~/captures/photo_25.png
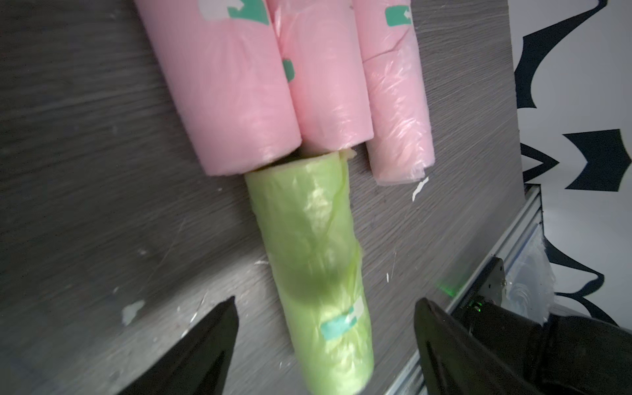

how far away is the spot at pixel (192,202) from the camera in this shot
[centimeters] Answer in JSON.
{"answer_cm": 11.8}
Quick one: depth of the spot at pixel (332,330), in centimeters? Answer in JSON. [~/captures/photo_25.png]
{"answer_cm": 11.8}
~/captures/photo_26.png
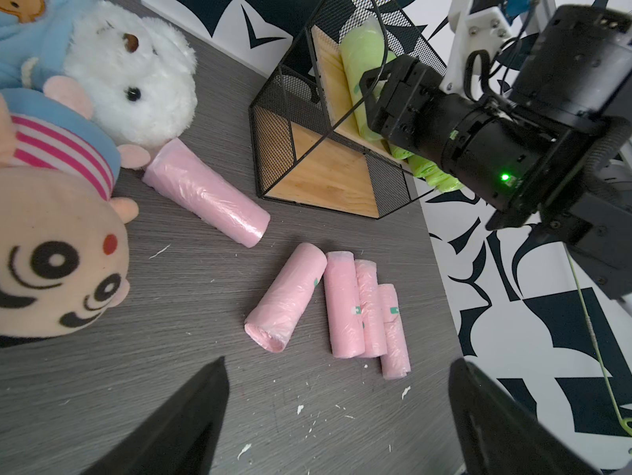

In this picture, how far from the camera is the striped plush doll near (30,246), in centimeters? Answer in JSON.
{"answer_cm": 15.9}
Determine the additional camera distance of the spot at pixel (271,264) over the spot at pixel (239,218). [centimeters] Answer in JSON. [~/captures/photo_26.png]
{"answer_cm": 5.7}
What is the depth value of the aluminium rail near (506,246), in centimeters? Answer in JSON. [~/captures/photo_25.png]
{"answer_cm": 36.5}
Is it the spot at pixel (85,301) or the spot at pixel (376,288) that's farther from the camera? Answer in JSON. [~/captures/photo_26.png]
{"answer": "spot at pixel (376,288)"}
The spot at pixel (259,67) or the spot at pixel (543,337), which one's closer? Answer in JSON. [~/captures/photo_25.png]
{"answer": "spot at pixel (259,67)"}
